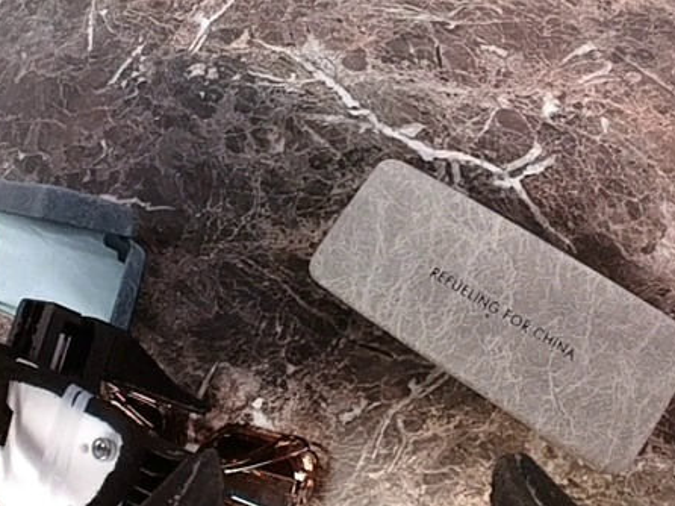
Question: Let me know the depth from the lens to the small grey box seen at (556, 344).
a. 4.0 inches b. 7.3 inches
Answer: b

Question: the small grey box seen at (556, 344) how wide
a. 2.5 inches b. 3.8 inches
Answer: a

